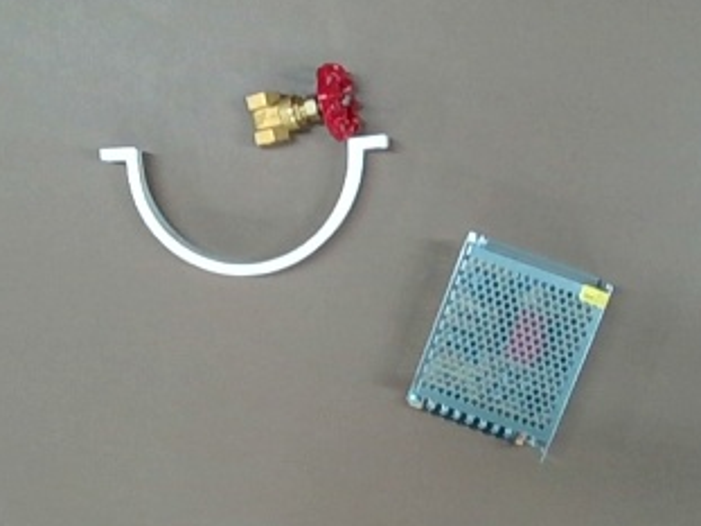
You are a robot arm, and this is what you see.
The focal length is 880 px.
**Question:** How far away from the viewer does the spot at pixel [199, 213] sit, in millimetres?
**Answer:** 627

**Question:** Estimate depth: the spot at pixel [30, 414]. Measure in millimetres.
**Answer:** 652

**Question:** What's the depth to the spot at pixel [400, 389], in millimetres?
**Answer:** 629

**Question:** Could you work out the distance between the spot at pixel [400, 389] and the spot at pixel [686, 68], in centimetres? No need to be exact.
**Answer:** 30

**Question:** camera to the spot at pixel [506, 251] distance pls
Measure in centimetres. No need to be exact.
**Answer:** 61

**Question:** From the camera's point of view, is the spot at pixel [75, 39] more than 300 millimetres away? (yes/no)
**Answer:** Yes

